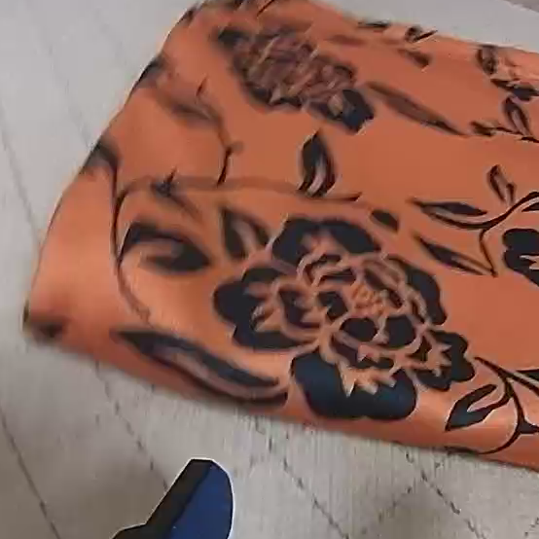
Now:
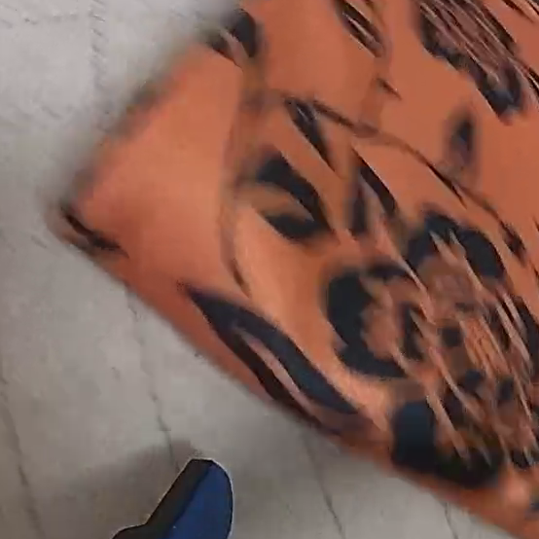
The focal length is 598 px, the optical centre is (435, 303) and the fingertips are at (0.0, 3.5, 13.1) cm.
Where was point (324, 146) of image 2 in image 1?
[187, 206]
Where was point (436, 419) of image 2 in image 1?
[340, 371]
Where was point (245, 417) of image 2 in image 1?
[199, 418]
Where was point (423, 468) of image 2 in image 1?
[341, 412]
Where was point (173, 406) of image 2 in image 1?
[143, 428]
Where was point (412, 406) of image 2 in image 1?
[314, 366]
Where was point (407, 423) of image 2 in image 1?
[315, 381]
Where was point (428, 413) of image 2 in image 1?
[332, 368]
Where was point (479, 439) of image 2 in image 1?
[384, 375]
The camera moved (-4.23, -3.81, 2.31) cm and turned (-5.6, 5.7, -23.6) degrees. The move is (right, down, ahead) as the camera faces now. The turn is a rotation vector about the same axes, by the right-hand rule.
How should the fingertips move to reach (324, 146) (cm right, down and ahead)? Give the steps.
In image 1: (187, 206)
Lens distortion: too large to triangulate
Depth ≈ 13.7 cm
Right of the camera = (x - centre x) * depth / focal length = (324 - 435) * 13.7 / 598 = -2.5 cm
Down from the camera = (y - centre y) * depth / focal length = (146 - 303) * 13.7 / 598 = -3.6 cm
Offset = (right, down, depth) - fingertips = (-2.5, -3.6, 13.7) - (0.0, 3.5, 13.1) = (-2.5, -7.1, 0.6) cm
Is that point where the fingertips would close? no
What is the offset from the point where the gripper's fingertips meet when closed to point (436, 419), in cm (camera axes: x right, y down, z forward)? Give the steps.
In image 1: (340, 371)
Lens distortion: small
Corrected for the turn = (340, 371) rotated by (5.6, -5.7, 23.6) degrees = (272, 258)
Shift in x = 272 - 436 = -164 px
Pixels from centre = 272 - 435 = -163 px
Depth = (focal length * move right - pixels from centre * move ahead) / shift = (598 * (-4.23) - (-163) * 2.31) / (-164) = (-2529.54 - (-376.53)) / (-164) = -2153.01 / (-164) = 13.1 cm
Right of the camera = (x - centre x) * depth / focal length = (436 - 435) * 13.1 / 598 = 0.0 cm
Down from the camera = (y - centre y) * depth / focal length = (419 - 303) * 13.1 / 598 = 2.5 cm
Offset = (right, down, depth) - fingertips = (0.0, 2.5, 13.1) - (0.0, 3.5, 13.1) = (0.0, -1.0, 0.0) cm
Is that point where the fingertips would close? yes
